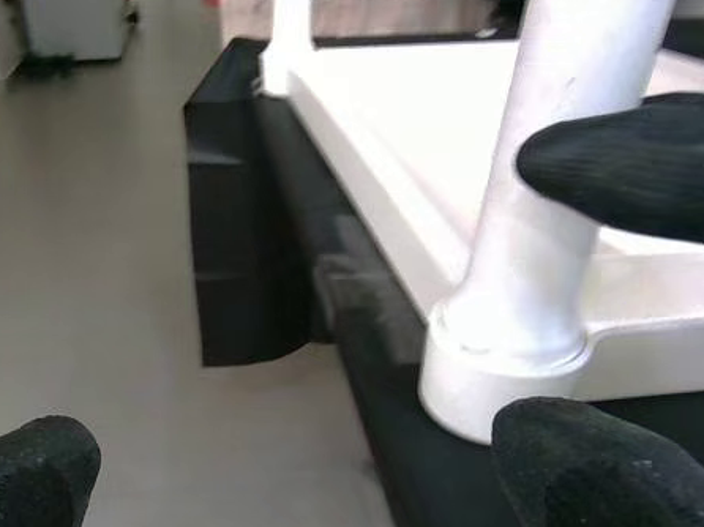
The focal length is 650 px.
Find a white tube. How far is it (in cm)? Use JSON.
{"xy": [291, 43], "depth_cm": 62.5}
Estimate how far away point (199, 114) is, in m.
0.90
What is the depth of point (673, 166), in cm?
13.3
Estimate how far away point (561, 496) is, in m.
0.08
